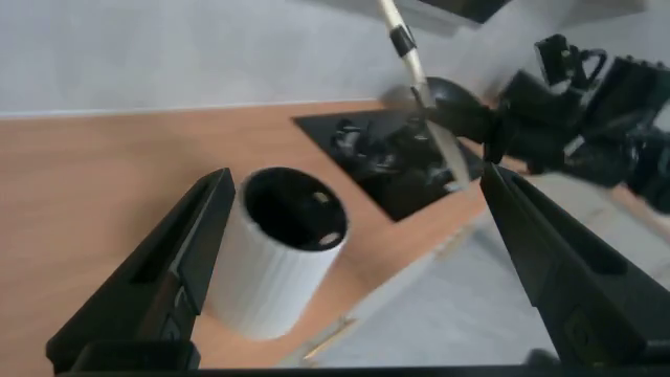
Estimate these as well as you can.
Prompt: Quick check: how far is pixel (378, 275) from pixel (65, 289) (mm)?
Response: Roughly 490 mm in a straight line.

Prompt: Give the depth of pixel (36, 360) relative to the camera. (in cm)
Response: Roughly 35.4 cm from the viewpoint.

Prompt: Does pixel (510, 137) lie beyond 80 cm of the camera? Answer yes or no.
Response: No.

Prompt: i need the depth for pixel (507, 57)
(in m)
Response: Depth: 1.757 m.

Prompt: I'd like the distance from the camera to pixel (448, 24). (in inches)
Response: Maybe 47.6 in.

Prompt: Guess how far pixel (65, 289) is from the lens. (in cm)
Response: The camera is 41.3 cm from pixel (65, 289).

